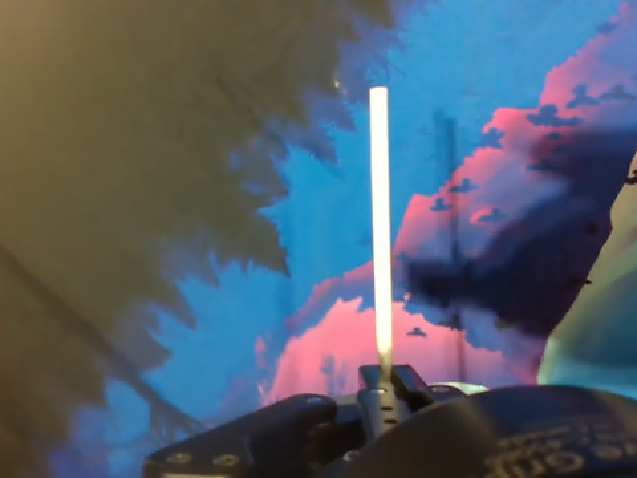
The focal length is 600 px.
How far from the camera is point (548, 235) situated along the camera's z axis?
1.351 ft

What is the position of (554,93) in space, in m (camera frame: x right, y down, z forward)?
(0.149, -0.092, 0.392)

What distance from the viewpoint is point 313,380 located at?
1.489 ft

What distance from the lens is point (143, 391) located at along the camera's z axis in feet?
1.56

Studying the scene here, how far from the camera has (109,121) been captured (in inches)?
17.05

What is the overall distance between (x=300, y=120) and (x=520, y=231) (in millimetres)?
168

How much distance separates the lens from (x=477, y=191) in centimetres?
41.1

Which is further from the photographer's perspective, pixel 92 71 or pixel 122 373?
pixel 122 373

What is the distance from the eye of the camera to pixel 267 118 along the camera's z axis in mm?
418

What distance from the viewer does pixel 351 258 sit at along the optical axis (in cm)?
43.1

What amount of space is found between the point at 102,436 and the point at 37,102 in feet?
0.89

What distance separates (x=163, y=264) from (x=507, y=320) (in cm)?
25.3

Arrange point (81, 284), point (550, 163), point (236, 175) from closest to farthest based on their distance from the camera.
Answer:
point (550, 163) → point (236, 175) → point (81, 284)

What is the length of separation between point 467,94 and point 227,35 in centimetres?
16.6

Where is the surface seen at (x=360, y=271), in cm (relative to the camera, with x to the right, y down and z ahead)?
(3.0, 2.3, 43.3)

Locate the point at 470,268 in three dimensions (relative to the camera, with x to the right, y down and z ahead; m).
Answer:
(0.105, 0.021, 0.423)

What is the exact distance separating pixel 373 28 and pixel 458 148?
9.7cm

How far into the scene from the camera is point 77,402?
1.595ft

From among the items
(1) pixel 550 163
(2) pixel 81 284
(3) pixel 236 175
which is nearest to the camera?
(1) pixel 550 163

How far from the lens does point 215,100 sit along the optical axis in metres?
0.42

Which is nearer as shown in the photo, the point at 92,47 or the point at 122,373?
the point at 92,47

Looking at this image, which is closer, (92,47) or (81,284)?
(92,47)

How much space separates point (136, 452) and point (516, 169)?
1.205 ft
